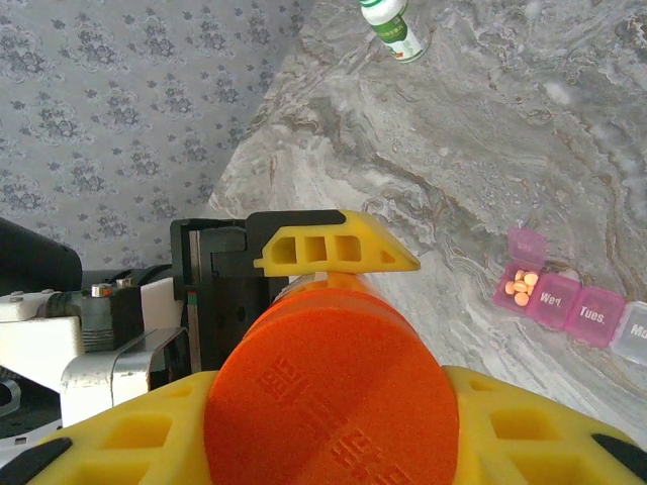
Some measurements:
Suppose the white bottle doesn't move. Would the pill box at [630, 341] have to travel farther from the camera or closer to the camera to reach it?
Farther.
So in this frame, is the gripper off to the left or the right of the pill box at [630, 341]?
Left.
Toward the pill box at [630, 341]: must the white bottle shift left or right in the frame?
Right.
